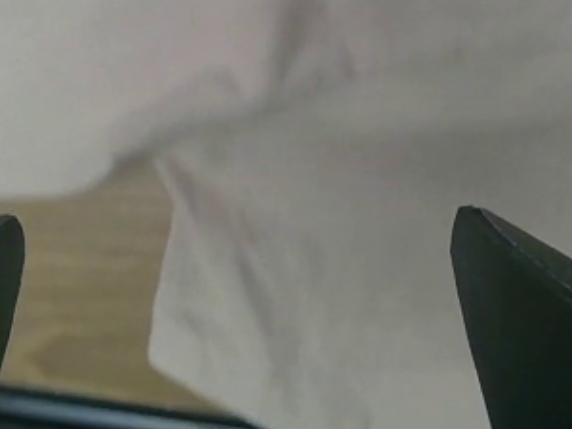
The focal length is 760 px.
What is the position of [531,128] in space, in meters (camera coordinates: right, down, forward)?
(0.070, -0.025, 0.216)

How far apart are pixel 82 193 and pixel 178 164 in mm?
43

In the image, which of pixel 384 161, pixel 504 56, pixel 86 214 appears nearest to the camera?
pixel 504 56

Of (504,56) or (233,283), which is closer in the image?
(504,56)

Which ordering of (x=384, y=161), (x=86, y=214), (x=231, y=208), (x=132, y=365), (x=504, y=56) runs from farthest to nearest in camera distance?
1. (x=132, y=365)
2. (x=86, y=214)
3. (x=231, y=208)
4. (x=384, y=161)
5. (x=504, y=56)

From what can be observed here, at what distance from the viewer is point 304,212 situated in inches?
9.83

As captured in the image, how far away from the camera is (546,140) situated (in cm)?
21.6

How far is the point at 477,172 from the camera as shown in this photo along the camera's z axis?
0.741 feet

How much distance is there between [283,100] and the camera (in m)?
0.236

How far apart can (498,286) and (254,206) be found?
0.138m

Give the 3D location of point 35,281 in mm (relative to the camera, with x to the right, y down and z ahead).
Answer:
(-100, 26, 300)

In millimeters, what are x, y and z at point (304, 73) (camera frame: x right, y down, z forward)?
(6, -44, 230)

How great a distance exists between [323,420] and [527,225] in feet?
0.344

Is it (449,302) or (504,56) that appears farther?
(449,302)

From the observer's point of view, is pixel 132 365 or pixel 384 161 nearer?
pixel 384 161

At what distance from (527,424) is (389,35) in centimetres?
13.2

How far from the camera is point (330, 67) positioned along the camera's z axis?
0.745ft

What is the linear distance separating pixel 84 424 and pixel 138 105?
145 millimetres

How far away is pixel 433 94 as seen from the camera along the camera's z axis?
0.221 m

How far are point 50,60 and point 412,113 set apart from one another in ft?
0.418

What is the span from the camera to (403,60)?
0.719 ft

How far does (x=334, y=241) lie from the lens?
0.250 m

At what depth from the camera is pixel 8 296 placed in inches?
5.57
